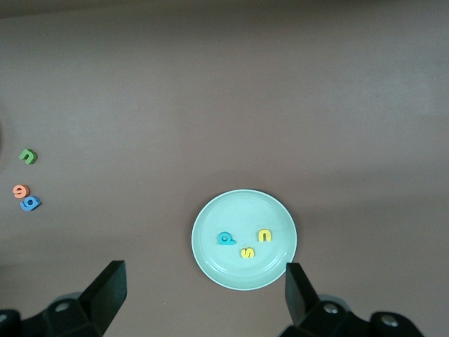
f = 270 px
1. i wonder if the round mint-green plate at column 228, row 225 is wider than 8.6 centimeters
yes
